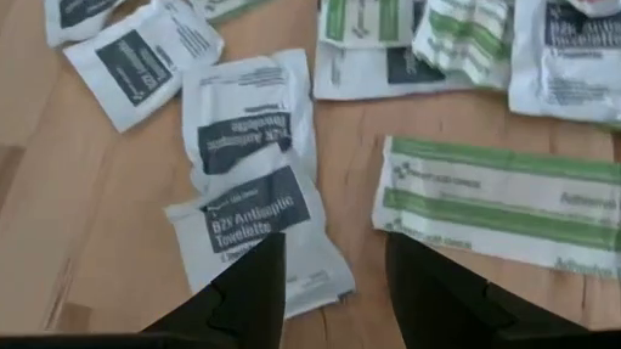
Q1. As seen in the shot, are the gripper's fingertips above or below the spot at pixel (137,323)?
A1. The gripper's fingertips appear above the spot at pixel (137,323) in the shot.

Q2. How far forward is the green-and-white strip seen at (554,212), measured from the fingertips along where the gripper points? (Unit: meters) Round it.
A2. It's 0.01 m.

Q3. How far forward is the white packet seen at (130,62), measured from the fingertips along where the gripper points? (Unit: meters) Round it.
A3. It's 0.08 m.

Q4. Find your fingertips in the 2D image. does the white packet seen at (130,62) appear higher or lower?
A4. In the 2D image, the white packet seen at (130,62) appears higher than the fingertips.

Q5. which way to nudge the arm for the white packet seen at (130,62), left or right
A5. Left, as far as I can tell.

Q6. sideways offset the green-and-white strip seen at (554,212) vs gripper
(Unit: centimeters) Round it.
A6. 6 cm right, approximately.

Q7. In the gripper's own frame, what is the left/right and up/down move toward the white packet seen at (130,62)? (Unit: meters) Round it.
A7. You'd move 0.09 m left and 0.04 m up.

